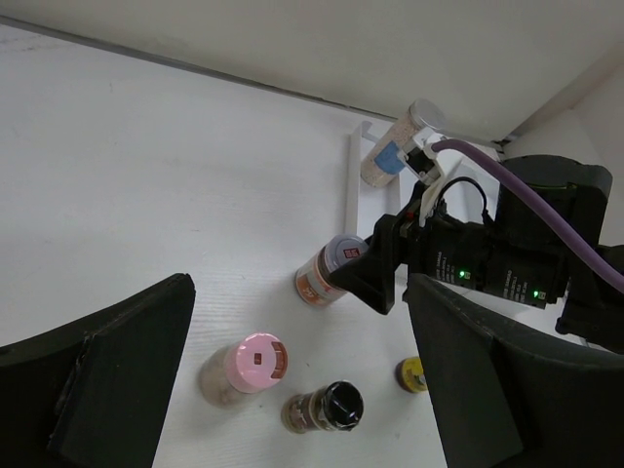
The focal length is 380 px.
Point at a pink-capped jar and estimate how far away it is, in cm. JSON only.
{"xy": [246, 368], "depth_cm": 31.0}
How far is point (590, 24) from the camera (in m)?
0.663
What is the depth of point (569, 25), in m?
0.655
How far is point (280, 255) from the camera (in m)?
0.496
